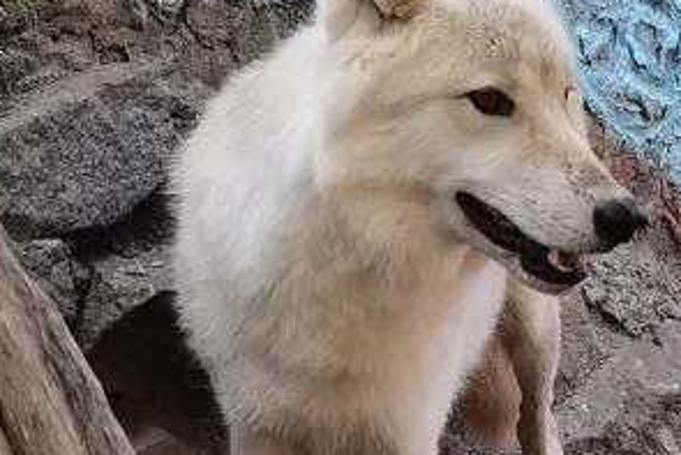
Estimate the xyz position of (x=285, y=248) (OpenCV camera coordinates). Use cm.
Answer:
(-10, 4, 323)

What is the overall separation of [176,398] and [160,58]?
92 centimetres

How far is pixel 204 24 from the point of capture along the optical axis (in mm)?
4720

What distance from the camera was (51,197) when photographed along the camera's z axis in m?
4.19

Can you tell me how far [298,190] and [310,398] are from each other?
0.43 meters

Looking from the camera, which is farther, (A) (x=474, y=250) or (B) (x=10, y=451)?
(A) (x=474, y=250)

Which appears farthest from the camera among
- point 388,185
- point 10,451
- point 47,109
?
point 47,109

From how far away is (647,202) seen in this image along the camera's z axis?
5.60m

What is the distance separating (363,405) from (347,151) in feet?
1.79

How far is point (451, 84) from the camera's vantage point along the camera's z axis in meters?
3.04

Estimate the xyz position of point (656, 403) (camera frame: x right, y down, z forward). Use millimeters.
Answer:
(860, 478, 4760)

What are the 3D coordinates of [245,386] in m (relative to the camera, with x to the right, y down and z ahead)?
(-0.18, 0.31, 3.44)

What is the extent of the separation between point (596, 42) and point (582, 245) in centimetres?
266

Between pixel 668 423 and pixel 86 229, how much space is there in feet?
5.35

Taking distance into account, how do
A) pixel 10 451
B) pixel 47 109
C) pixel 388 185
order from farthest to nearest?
pixel 47 109
pixel 388 185
pixel 10 451

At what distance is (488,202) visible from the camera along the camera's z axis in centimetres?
300

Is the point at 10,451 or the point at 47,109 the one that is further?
the point at 47,109

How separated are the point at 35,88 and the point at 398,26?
154 centimetres

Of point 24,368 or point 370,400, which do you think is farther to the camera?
point 370,400

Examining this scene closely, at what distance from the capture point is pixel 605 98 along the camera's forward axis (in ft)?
18.1

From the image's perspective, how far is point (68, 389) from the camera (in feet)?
8.17

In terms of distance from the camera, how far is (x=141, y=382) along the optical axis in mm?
4218

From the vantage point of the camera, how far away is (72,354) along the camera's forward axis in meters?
2.56
